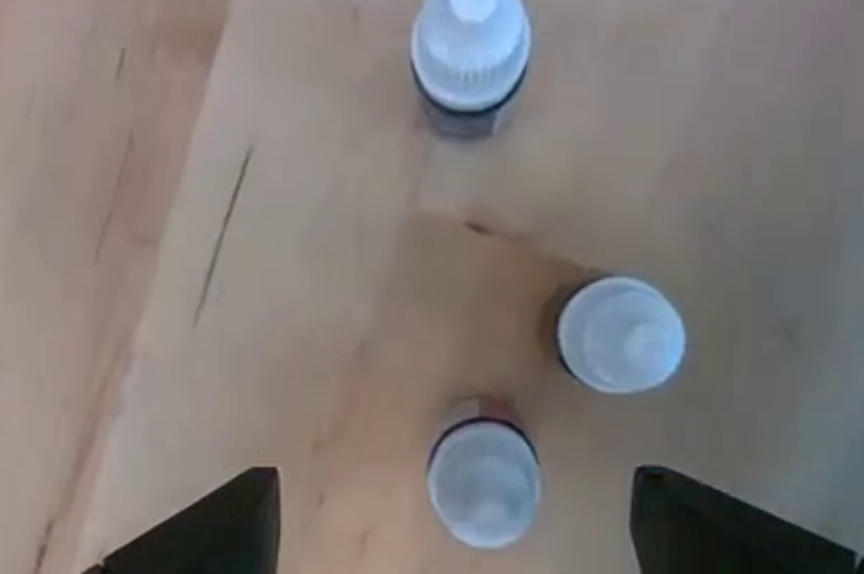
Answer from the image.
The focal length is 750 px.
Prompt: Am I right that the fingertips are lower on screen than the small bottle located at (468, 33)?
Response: yes

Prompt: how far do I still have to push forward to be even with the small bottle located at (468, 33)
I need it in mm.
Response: 12 millimetres

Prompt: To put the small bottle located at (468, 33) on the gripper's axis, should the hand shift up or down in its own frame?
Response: up

